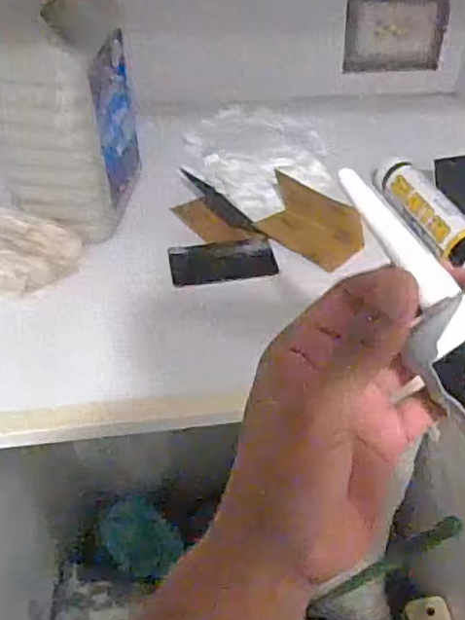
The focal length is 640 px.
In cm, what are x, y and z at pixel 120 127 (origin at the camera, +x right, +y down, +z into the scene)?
(-12.3, -20.2, 76.3)

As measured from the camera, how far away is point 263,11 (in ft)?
3.194

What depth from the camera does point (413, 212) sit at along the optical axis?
738mm

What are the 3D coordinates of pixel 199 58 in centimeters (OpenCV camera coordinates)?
(-4.3, -36.2, 98.7)

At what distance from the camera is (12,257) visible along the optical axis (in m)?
0.707

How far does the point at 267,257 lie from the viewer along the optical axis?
736mm

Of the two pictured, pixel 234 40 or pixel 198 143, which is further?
pixel 234 40

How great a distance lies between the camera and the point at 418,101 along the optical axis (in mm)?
1026

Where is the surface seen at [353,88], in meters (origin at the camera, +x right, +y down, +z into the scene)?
(0.193, -0.345, 1.029)

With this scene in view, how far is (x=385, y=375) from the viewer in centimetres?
31.1

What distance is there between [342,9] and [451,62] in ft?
0.613

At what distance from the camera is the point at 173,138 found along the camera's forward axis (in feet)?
2.961

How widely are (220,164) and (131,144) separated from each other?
112 mm

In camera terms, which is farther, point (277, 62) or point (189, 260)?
point (277, 62)

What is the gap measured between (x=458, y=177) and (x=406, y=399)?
0.546 m

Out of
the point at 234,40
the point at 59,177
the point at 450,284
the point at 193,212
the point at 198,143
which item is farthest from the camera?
the point at 234,40

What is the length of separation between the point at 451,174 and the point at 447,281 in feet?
1.858

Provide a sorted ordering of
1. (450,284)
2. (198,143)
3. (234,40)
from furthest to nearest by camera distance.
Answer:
(234,40), (198,143), (450,284)

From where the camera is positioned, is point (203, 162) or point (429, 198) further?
point (203, 162)

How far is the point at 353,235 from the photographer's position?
0.719 meters

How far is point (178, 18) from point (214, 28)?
54 mm

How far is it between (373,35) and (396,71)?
6.4 cm

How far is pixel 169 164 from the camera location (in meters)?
0.851
